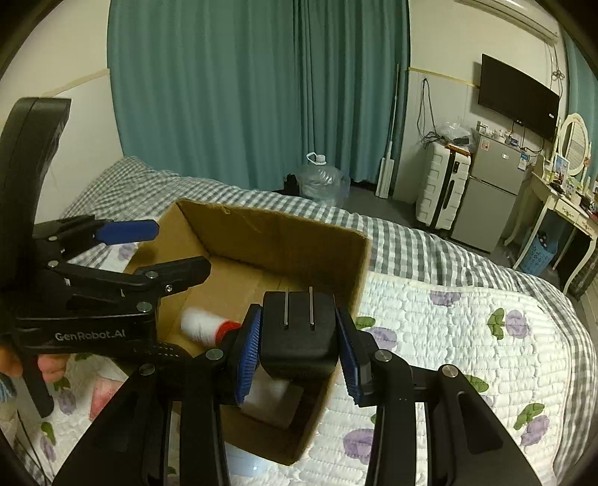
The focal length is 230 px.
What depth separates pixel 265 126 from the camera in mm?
1498

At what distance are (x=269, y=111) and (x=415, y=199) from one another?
1.398m

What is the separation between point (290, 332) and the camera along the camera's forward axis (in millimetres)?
105

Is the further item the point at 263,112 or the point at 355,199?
the point at 355,199

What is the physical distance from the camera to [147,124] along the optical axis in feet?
2.610

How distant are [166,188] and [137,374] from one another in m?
0.570

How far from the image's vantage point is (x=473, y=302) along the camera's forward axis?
0.225m

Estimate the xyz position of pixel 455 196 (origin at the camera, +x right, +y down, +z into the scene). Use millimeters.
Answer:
(1014, -354, 1223)

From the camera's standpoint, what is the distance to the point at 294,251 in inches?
9.53

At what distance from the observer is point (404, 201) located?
6.139 feet

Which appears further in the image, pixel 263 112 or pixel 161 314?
pixel 263 112

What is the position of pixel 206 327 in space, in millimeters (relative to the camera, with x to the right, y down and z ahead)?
(-93, 76, 209)

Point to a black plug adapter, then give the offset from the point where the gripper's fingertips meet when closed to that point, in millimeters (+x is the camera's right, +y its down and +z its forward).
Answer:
(299, 333), offset (-1, 2, -25)

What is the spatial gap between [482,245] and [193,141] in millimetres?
2017

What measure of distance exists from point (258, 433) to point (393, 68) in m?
2.110

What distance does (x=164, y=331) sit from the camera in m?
0.245

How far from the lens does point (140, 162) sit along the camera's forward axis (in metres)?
0.740

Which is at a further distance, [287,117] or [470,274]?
[287,117]

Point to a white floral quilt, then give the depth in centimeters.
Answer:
[449, 337], 21.1 centimeters
